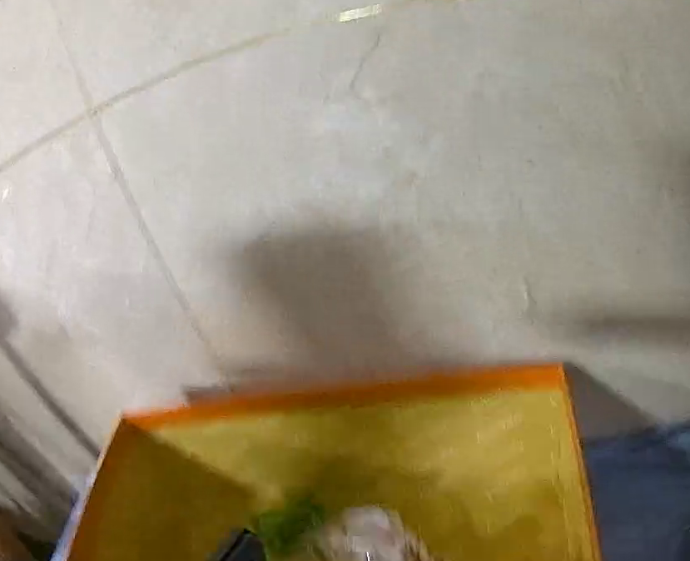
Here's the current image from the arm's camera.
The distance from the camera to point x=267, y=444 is 37.5 centimetres.
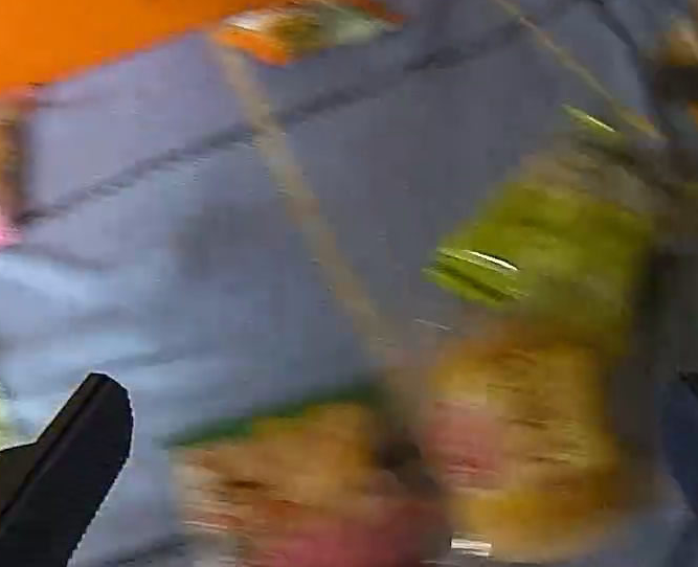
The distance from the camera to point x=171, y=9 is 31.9 centimetres.
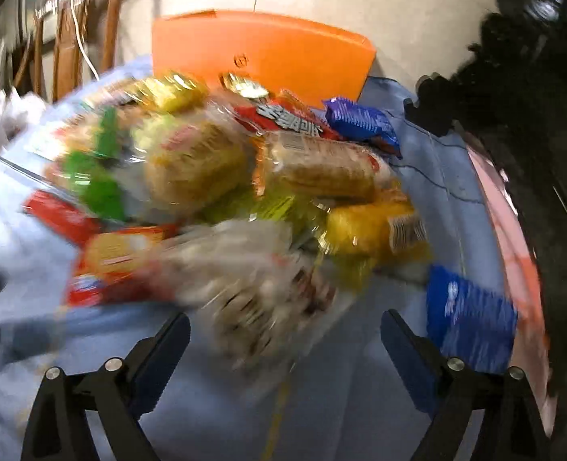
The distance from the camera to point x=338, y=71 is 27.7 centimetres.
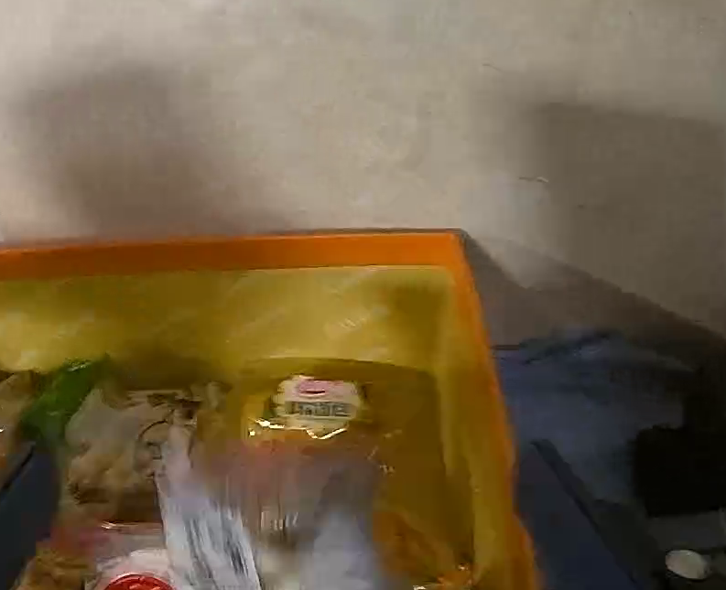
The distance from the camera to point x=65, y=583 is 19.1 centimetres.
